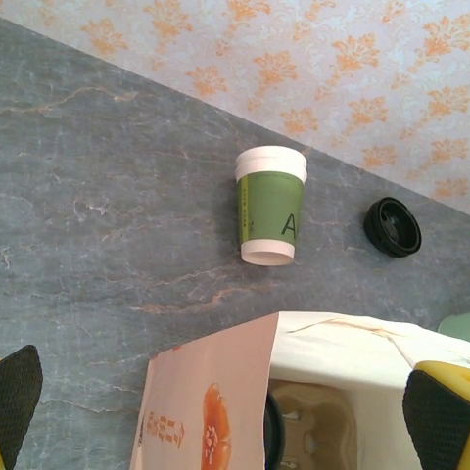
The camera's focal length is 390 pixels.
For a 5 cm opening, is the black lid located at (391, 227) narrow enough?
No
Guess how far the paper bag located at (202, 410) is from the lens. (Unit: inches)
8 in
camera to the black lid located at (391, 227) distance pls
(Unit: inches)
23 in
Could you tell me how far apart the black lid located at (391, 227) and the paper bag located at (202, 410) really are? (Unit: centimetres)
47 cm
